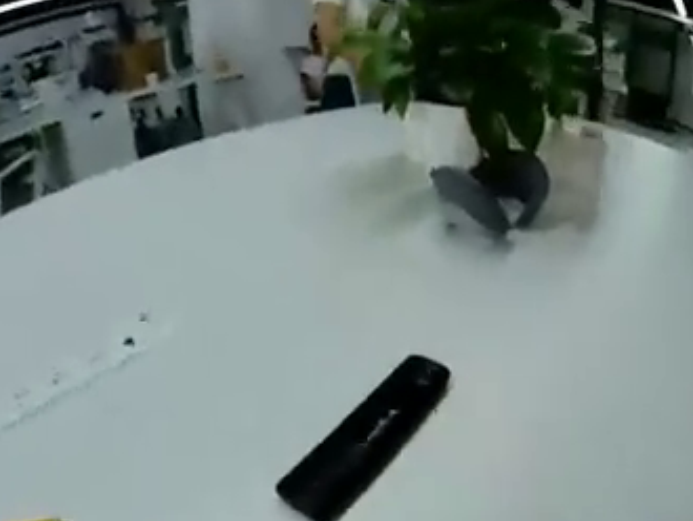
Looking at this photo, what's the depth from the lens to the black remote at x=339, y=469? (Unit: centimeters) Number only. 25.1
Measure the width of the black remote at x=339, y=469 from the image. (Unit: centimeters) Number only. 4.2
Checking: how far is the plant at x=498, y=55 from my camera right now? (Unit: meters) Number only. 0.449
